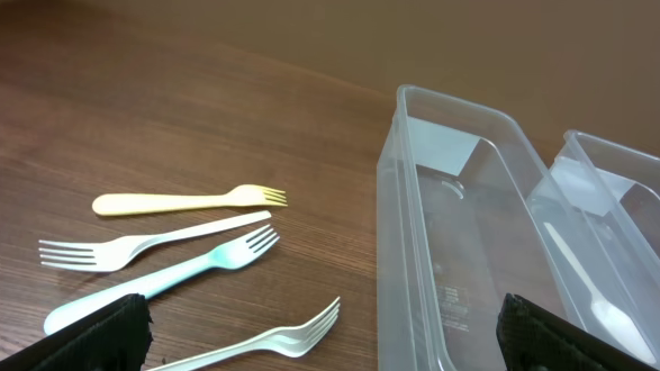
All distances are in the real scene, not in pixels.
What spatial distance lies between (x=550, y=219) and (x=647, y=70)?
39.2cm

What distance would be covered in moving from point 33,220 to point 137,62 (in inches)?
11.57

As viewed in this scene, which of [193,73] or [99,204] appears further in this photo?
[193,73]

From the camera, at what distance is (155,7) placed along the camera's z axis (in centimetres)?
58.5

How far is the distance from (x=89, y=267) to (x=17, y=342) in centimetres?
5.7

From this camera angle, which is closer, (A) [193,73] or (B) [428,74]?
(A) [193,73]

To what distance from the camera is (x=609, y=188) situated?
43.2 centimetres

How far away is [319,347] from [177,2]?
0.571m

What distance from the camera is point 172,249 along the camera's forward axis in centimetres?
28.0

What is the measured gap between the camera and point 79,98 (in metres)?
0.394

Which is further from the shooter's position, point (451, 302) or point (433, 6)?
point (433, 6)

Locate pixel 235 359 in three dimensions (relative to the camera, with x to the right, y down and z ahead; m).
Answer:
(-0.060, 0.111, 0.231)

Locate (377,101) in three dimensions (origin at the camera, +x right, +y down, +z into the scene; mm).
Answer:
(74, -132, 577)

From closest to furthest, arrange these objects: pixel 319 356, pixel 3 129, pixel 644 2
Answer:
pixel 319 356
pixel 3 129
pixel 644 2

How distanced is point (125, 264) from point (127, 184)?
8.8 centimetres

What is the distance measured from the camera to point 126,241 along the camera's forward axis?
10.62 inches

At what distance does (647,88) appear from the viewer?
0.543 meters

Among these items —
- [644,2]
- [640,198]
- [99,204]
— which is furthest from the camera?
[644,2]

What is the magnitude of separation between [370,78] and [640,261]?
1.402 ft

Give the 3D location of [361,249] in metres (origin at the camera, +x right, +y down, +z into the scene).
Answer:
(0.028, 0.057, 0.330)

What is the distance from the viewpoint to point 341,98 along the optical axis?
0.556 metres

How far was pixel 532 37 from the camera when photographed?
0.525 meters

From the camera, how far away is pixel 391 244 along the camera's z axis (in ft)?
0.994
